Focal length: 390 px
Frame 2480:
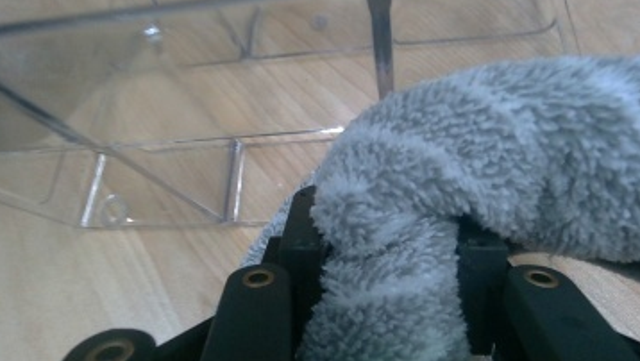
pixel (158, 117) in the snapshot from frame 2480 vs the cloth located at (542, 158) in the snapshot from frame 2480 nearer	The cloth located at (542, 158) in the snapshot from frame 2480.
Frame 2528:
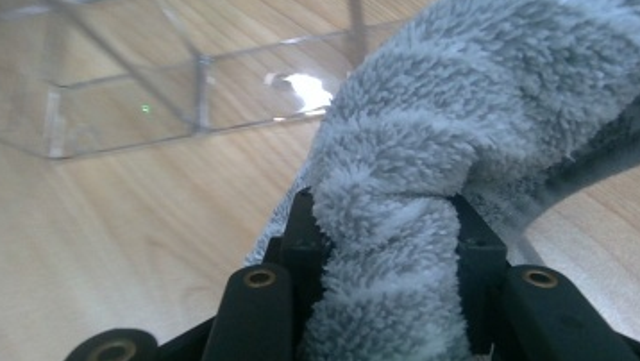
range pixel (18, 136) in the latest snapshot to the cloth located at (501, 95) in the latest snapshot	23.2 cm.
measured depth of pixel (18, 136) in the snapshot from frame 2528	20.8 cm.
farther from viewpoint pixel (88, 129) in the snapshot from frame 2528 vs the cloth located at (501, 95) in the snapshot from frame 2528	Pixel (88, 129) in the snapshot from frame 2528.
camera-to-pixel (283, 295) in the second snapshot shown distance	6.7 cm.
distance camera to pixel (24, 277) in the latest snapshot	17.8 cm.
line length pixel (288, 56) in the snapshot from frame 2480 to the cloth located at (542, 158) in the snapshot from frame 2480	16.7 cm.
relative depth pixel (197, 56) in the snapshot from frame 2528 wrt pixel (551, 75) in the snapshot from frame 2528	12.9 cm.
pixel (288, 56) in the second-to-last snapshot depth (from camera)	21.7 cm.
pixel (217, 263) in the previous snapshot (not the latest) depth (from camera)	17.7 cm.
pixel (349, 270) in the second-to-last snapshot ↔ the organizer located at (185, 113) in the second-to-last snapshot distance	16.8 cm.
